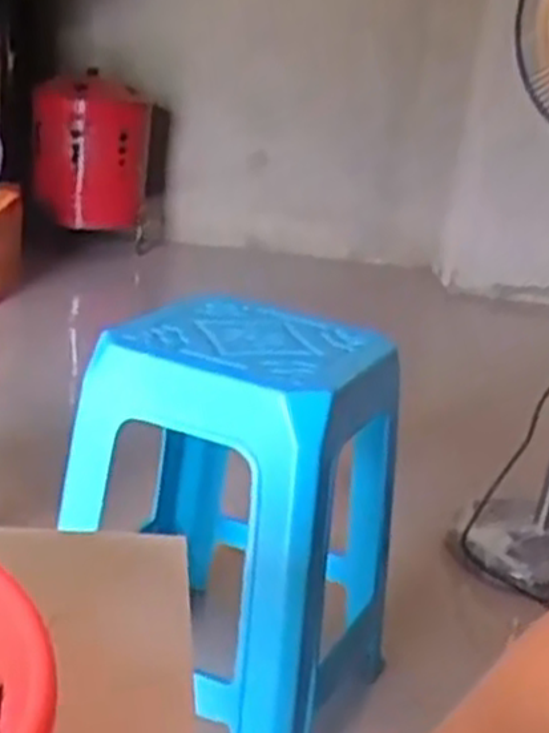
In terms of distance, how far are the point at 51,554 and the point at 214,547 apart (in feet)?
2.831

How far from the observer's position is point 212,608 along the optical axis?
1420 mm

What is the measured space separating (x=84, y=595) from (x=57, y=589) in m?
0.015

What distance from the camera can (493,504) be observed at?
1756mm

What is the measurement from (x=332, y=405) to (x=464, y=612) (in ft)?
2.719

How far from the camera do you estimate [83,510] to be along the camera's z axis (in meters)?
1.114

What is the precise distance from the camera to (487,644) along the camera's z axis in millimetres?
1651

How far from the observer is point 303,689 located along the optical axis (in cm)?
106.5

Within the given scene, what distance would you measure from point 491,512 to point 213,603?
56.0cm

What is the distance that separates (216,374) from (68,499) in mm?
240

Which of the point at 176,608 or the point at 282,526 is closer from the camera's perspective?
the point at 176,608

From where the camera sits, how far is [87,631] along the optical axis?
1.717 feet

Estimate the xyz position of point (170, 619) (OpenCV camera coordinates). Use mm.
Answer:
(-57, 140, 539)

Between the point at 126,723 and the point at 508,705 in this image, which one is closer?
the point at 508,705

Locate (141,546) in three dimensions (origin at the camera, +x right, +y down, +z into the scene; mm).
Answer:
(-81, 110, 601)

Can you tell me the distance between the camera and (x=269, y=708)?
105.6 centimetres

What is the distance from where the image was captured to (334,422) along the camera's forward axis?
1006mm

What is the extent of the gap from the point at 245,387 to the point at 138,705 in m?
0.556

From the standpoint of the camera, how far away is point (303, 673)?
1064 millimetres

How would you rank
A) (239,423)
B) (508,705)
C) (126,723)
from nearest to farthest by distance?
(508,705) → (126,723) → (239,423)

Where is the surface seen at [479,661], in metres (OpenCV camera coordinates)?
(0.341, 0.492, 1.624)

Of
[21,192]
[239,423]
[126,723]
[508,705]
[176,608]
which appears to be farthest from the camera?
[21,192]

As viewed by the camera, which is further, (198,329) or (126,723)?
(198,329)
